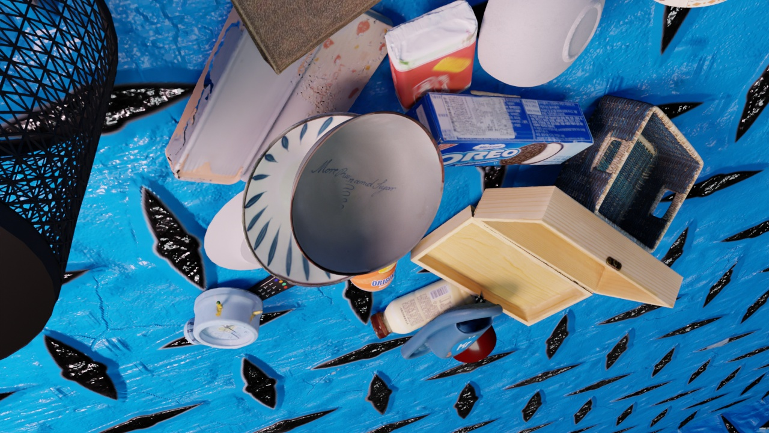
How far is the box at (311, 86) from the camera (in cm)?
51.5
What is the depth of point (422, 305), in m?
0.829
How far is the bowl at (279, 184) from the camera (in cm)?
55.0
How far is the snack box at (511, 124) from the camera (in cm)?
58.9
